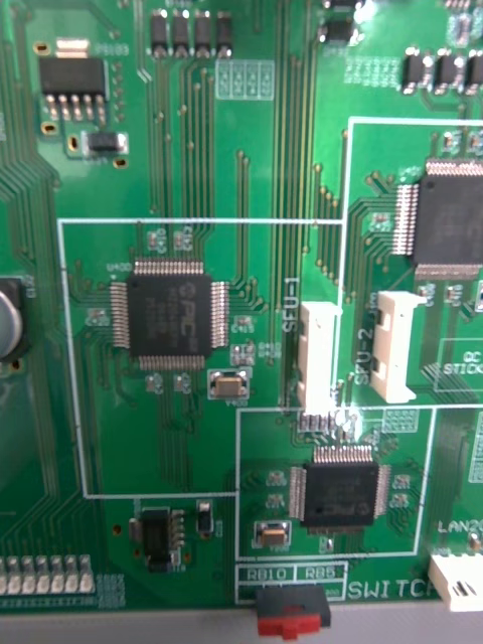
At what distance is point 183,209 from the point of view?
0.046m

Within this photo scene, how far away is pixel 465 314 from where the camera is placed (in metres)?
0.050

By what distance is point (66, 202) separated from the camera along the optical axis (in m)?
0.045

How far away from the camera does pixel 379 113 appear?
0.145 ft

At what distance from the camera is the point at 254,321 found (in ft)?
0.161

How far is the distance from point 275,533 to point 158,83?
5.9 centimetres

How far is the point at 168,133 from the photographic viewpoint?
1.73 inches

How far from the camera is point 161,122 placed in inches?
1.72

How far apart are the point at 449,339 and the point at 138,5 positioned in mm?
53

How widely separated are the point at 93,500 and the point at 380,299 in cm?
4.7

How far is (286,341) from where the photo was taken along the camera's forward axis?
0.163ft

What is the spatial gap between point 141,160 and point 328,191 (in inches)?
0.86

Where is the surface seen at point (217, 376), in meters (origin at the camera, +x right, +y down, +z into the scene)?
(-0.002, 0.007, 0.050)

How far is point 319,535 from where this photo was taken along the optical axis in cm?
5.7

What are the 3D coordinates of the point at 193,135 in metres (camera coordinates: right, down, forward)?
(-0.005, -0.021, 0.044)

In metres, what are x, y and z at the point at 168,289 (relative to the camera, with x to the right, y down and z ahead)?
(-0.008, -0.004, 0.047)
